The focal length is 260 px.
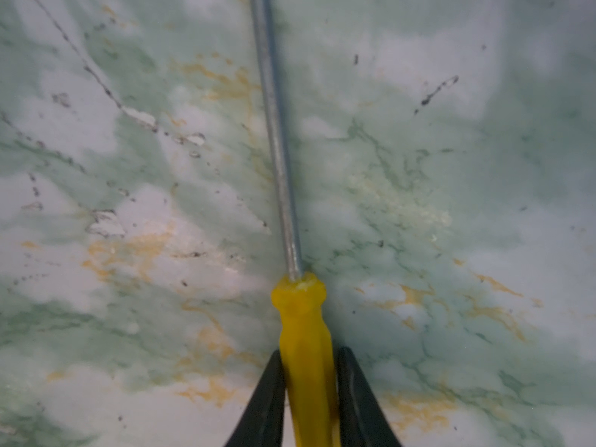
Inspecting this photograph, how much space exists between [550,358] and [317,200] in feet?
0.35

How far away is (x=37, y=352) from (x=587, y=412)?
0.22 metres

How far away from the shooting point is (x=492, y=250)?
0.09 metres

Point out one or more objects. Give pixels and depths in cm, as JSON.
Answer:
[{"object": "screwdriver", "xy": [304, 332], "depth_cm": 7.9}]

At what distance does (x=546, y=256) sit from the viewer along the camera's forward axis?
0.09 m

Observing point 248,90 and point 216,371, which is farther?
point 216,371

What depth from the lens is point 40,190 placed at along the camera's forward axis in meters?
0.09

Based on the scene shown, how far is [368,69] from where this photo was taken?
0.07 meters

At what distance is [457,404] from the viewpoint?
102 mm

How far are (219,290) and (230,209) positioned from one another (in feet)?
0.10

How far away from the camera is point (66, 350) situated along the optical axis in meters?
0.10

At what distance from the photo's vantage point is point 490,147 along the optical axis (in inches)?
3.09

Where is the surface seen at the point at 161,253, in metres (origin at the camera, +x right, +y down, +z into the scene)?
(-0.048, 0.010, 0.090)

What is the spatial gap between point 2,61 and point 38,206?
4.1cm

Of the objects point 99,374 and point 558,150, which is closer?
point 558,150

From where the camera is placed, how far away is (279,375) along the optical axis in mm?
80

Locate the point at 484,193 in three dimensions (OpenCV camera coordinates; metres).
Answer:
(0.061, -0.009, 0.082)
